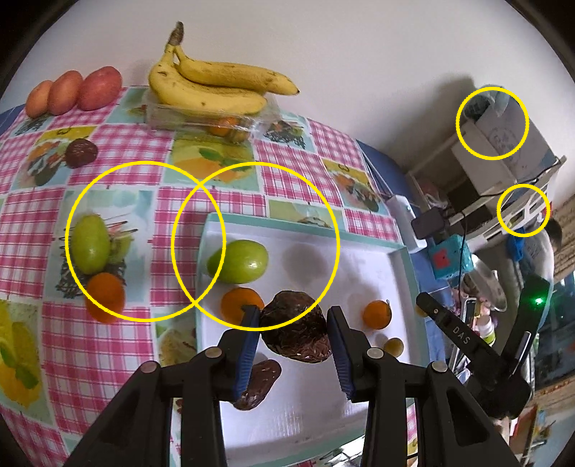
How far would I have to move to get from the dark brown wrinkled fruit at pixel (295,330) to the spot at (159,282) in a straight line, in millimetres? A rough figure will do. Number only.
134

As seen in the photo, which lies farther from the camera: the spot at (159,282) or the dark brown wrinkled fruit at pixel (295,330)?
spot at (159,282)

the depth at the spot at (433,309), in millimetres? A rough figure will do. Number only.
191

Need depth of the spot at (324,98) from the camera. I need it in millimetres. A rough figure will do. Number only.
365

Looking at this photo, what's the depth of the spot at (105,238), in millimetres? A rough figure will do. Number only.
133

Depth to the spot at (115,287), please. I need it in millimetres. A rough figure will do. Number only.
125

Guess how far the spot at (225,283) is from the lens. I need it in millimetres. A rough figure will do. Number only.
192

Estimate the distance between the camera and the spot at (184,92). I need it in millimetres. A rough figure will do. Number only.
180

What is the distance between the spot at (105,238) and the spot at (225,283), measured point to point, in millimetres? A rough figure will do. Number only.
117

